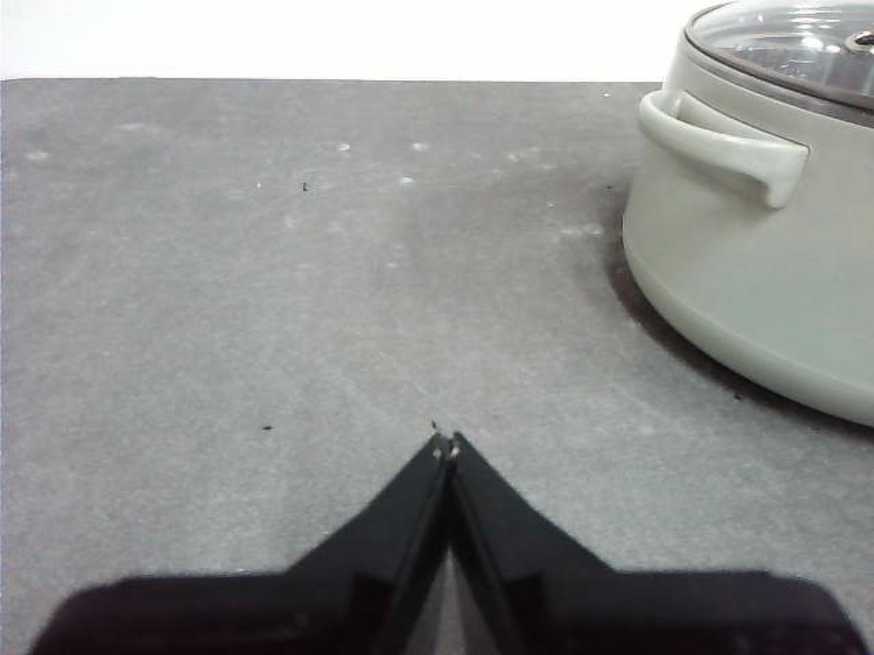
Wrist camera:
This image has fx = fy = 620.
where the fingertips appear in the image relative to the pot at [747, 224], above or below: below
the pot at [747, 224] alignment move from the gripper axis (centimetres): right 12; up 2
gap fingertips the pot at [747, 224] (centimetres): 19
